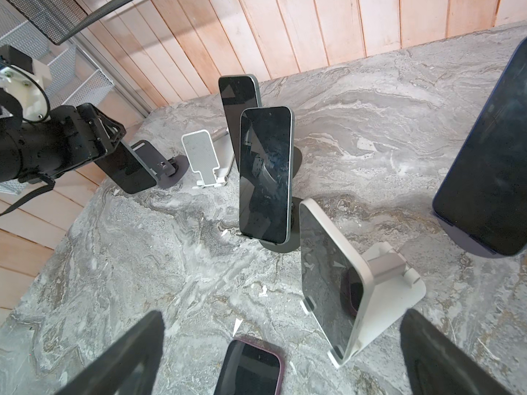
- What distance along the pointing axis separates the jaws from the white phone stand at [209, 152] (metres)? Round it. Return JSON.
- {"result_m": 0.35}
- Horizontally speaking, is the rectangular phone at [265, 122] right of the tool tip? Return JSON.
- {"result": false}
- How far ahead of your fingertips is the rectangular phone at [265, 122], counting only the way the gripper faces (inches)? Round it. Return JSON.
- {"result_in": 9}
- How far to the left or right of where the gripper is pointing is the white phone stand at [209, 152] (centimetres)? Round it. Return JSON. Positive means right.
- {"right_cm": -12}
